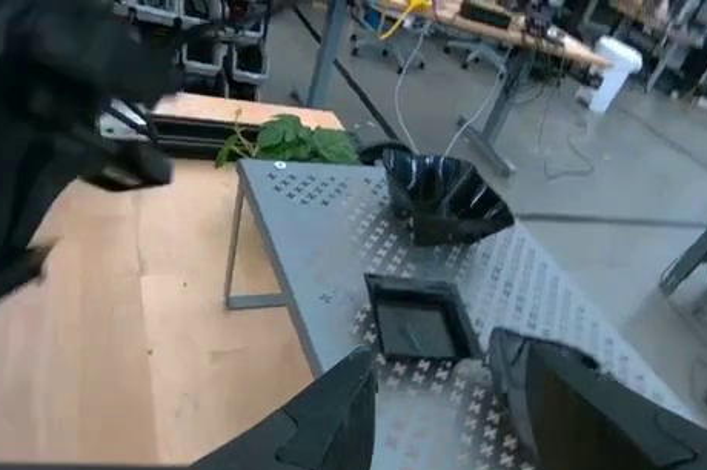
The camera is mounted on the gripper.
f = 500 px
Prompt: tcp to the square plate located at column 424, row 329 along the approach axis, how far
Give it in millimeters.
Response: 168

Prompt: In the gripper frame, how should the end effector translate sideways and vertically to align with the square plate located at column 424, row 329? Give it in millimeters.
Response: 4 to the right, 75 down

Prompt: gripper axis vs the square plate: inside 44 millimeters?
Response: No

